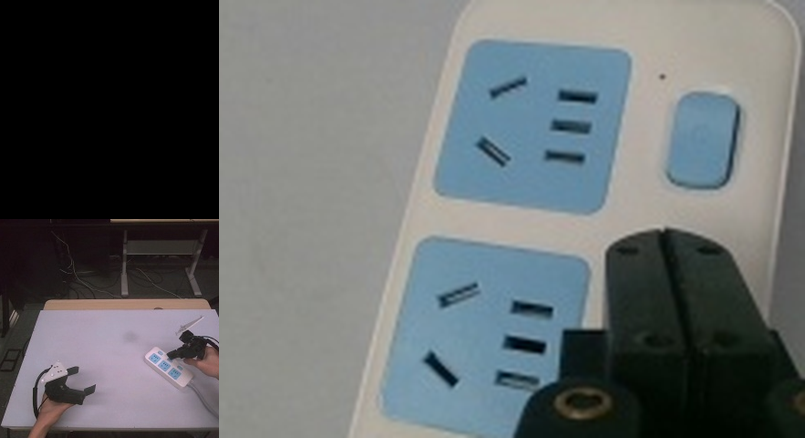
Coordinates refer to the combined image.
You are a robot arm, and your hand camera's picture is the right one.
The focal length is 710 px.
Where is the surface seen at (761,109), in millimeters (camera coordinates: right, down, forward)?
(45, -20, 125)

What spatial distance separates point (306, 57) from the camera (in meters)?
0.20

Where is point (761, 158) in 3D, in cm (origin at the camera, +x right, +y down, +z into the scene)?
(4.4, -1.1, 12.2)

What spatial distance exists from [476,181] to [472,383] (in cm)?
3.8

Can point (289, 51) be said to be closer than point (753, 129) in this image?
No

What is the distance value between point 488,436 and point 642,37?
0.260 feet

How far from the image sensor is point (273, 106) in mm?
196

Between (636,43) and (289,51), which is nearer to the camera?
(636,43)

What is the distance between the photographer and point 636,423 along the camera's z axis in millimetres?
66

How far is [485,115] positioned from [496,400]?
0.05 meters

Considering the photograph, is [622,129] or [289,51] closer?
[622,129]

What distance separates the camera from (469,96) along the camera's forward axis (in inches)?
5.63

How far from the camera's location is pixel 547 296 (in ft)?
0.41

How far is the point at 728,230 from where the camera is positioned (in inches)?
4.74

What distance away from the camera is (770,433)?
0.07 meters

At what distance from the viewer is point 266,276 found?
181 mm

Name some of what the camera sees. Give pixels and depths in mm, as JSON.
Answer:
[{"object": "blue switch", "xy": [705, 138], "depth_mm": 125}, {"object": "power strip", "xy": [551, 285], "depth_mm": 126}]
